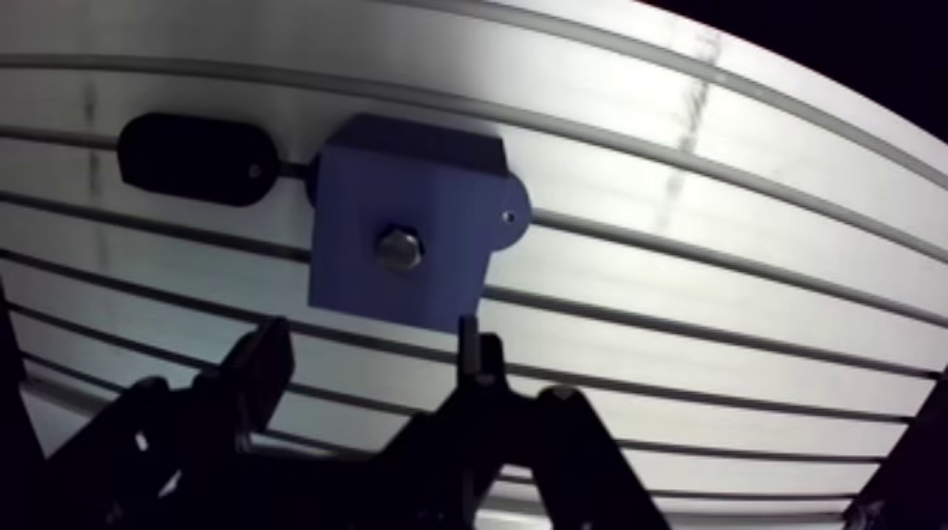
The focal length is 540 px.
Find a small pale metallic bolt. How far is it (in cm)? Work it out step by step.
Position in the image: (399, 248)
Opposite edges: (375, 249), (422, 249)
Size in pixels = 422 - 375 = 47 px
True size ≈ 1.9 cm
Depth = focal length × true size / size in pixels = 540 × 1.9 / 47 = 21.8 cm
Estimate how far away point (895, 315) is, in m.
0.31
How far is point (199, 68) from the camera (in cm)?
25.5
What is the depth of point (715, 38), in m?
0.24
